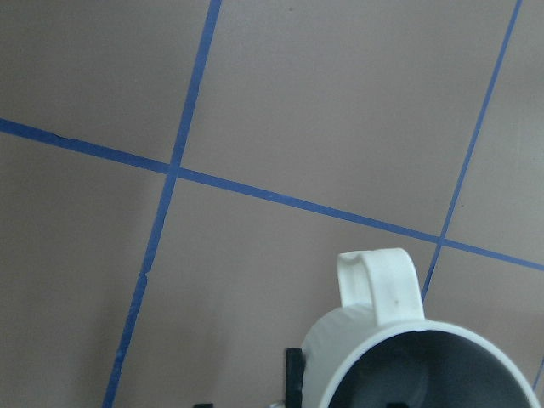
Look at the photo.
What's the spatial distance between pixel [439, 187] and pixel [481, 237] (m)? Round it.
Around 0.13m, point to point.
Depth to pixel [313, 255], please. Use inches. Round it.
Maybe 18in.
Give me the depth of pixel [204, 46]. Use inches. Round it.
Maybe 14in.
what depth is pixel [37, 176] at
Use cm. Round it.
Maybe 32cm.
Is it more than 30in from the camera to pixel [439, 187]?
nope
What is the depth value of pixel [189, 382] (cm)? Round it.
Close to 42cm.
